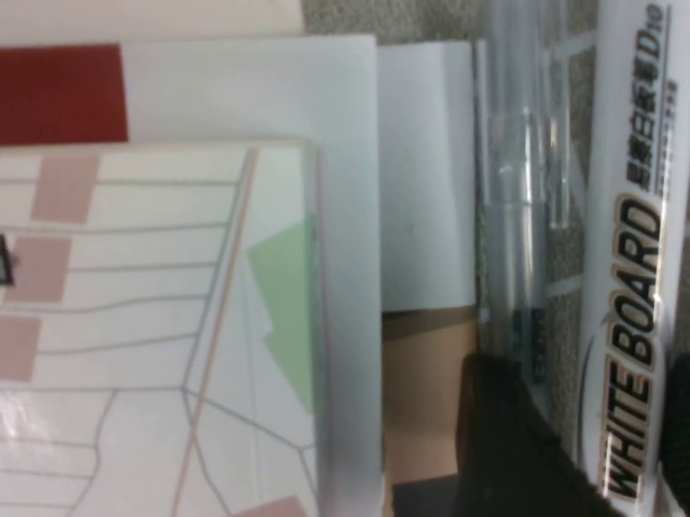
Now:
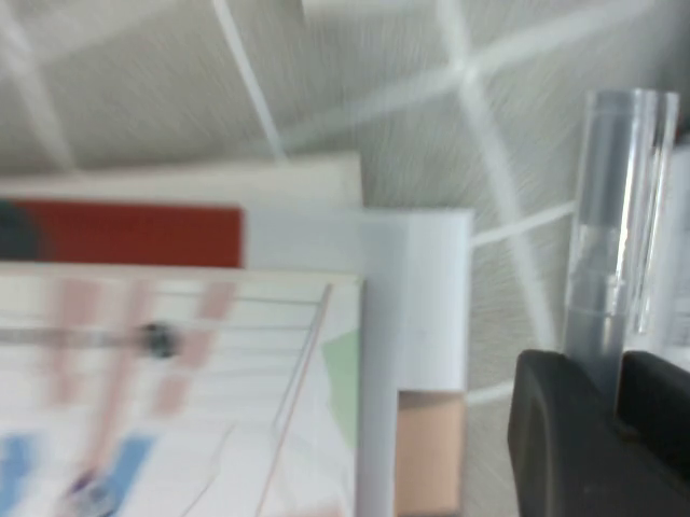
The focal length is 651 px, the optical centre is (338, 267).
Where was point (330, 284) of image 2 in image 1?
[253, 150]
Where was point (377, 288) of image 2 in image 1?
[333, 154]
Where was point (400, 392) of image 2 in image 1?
[383, 315]
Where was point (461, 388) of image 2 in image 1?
[470, 302]
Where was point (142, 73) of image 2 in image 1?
out of view
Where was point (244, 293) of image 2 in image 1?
[111, 173]
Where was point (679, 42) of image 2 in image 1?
out of view
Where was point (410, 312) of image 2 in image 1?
[390, 200]
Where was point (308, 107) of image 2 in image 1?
out of view
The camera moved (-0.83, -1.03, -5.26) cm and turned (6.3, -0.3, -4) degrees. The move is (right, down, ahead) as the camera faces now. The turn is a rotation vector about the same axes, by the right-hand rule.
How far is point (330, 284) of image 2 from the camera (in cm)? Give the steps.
In image 1: (253, 150)
Lens distortion: small
Corrected for the turn = (253, 150) rotated by (-6.3, 0.3, 4) degrees = (263, 217)
Parallax in x = 263 - 330 = -67 px
Pixels from centre = 263 - 338 = -75 px
Depth = (focal length * move right - pixels from centre * move ahead) / parallax = (651 * (-0.83) - (-75) * (-5.26)) / (-67) = (-540.33 - 394.5) / (-67) = -934.83 / (-67) = 14.0 cm
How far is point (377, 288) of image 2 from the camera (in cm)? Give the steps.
In image 1: (333, 154)
Lens distortion: small
Corrected for the turn = (333, 154) rotated by (-6.3, 0.3, 4) degrees = (342, 227)
Parallax in y = 227 - 288 = -61 px
Pixels from centre = 227 - 267 = -40 px
Depth = (focal length * move down - pixels from centre * move ahead) / parallax = (651 * (-1.03) - (-40) * (-5.26)) / (-61) = (-670.53 - 210.4) / (-61) = -880.93 / (-61) = 14.4 cm
